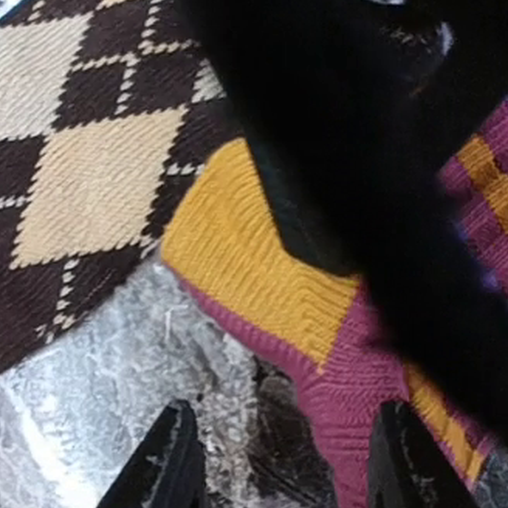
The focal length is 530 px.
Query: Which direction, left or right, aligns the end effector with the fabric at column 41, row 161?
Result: left
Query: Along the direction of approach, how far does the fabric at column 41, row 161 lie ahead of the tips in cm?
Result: ~5.8 cm
